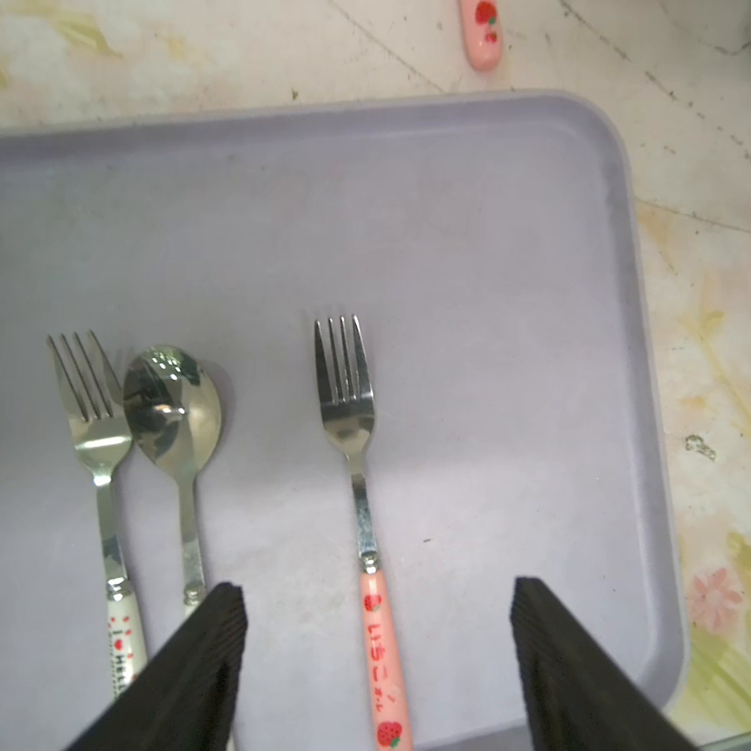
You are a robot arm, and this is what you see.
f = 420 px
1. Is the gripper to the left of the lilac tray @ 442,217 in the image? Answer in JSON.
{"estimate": true}
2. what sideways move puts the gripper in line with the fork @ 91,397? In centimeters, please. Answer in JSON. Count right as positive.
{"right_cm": -12}
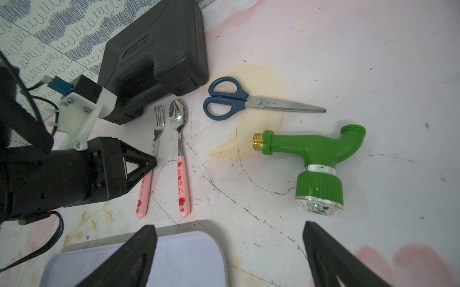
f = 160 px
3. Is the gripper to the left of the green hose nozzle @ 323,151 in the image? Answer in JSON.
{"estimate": true}
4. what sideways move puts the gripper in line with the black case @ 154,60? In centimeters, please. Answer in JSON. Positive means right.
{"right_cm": -12}
